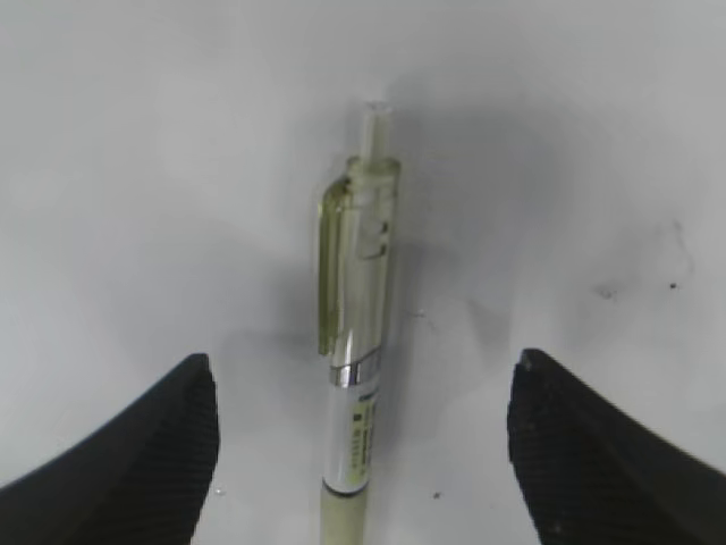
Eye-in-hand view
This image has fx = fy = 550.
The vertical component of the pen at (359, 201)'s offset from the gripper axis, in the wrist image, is 3.7 cm up.
